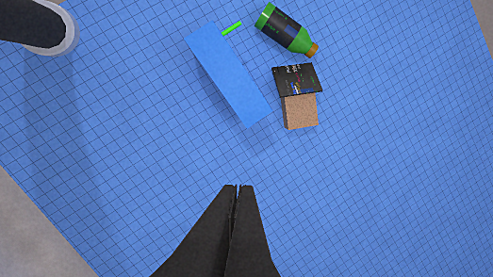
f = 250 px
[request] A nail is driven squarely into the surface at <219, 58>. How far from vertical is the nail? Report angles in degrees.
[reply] 0
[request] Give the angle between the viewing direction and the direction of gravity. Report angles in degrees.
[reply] 12
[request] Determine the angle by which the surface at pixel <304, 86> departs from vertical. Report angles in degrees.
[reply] 53
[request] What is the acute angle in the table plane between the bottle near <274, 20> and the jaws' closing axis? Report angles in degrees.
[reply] 31
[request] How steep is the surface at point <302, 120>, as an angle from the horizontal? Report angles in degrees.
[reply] 0
